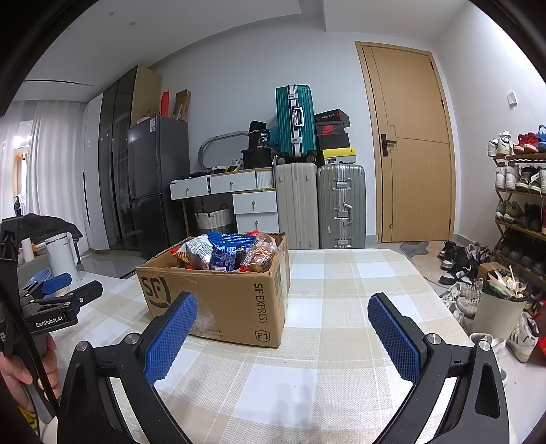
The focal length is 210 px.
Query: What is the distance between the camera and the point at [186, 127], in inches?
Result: Seen from the camera, the point at [186, 127] lies at a depth of 87.4 in.
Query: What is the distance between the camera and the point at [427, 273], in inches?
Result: Seen from the camera, the point at [427, 273] lies at a depth of 55.7 in.
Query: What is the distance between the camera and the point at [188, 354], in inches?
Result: Seen from the camera, the point at [188, 354] lies at a depth of 9.0 in.
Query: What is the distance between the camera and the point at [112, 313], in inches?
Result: Seen from the camera, the point at [112, 313] lies at a depth of 11.4 in.
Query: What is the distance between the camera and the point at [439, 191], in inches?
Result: Seen from the camera, the point at [439, 191] lies at a depth of 77.6 in.
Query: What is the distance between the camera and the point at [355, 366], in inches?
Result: Seen from the camera, the point at [355, 366] lies at a depth of 7.9 in.
